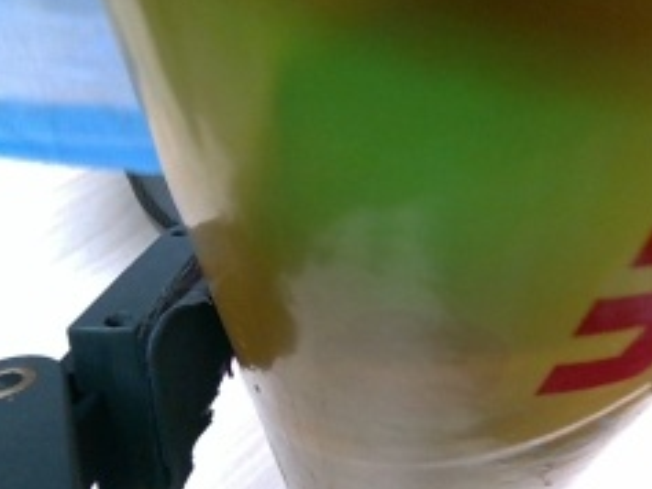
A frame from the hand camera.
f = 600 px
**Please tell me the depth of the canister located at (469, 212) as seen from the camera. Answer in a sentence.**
The depth is 0.042 m.

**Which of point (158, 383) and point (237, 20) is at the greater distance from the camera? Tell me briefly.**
Point (158, 383).

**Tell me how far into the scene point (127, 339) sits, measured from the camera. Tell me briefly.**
Looks like 0.073 m.

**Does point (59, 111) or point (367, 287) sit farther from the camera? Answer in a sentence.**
I think point (59, 111).

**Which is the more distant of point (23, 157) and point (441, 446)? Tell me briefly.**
Farther: point (23, 157)

